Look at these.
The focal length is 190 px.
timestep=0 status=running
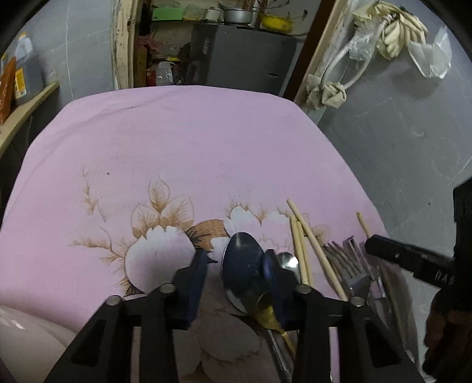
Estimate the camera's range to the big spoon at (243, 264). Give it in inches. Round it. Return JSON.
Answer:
{"value_in": 4}
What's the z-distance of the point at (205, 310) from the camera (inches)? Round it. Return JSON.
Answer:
{"value_in": 4}
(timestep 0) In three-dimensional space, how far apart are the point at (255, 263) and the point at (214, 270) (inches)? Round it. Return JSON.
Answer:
{"value_in": 1}
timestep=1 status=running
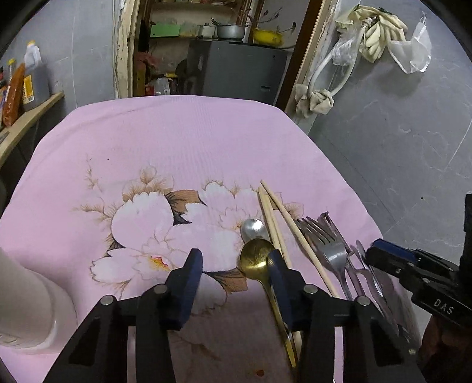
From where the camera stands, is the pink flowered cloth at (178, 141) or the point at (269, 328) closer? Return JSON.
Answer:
{"value": "point at (269, 328)"}
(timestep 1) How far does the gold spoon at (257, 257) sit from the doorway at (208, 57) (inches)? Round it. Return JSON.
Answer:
{"value_in": 39}
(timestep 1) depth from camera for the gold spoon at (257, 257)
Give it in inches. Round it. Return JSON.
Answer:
{"value_in": 5}
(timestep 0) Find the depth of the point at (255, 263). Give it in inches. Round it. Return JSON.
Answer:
{"value_in": 4}
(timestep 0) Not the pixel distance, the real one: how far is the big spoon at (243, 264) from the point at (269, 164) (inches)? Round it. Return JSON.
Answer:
{"value_in": 5}
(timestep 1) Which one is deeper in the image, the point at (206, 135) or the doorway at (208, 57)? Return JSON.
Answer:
{"value": "doorway at (208, 57)"}
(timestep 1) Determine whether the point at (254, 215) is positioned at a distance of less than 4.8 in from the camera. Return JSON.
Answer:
{"value": false}
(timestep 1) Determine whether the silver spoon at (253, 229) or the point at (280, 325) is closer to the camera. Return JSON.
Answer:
{"value": "point at (280, 325)"}
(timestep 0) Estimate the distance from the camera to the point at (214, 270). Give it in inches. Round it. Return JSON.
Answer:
{"value_in": 5}
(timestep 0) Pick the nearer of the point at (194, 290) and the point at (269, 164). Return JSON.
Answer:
{"value": "point at (194, 290)"}
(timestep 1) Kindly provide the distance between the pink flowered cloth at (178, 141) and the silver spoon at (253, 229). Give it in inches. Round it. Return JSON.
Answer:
{"value_in": 5}
